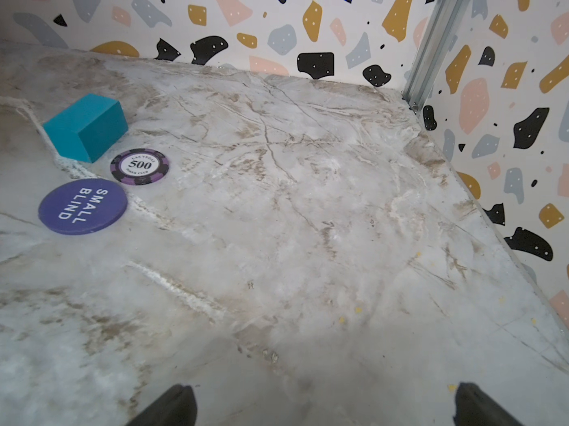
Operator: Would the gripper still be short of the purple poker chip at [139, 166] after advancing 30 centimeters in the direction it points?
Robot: No
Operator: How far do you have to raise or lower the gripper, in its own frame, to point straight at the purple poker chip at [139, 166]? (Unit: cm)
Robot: Move 4.1 centimeters up.
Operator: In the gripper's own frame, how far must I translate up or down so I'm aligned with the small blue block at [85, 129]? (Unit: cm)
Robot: It's 6.7 centimeters up.
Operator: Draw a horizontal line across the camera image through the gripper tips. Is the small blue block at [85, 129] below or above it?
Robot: The small blue block at [85, 129] appears above the gripper tips in the camera image.
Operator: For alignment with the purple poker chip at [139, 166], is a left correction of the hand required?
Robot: Yes
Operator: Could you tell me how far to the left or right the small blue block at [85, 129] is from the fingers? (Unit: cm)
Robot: 17.7 centimeters left, roughly.
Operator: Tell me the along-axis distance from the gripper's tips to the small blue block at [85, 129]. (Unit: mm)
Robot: 149 millimeters.
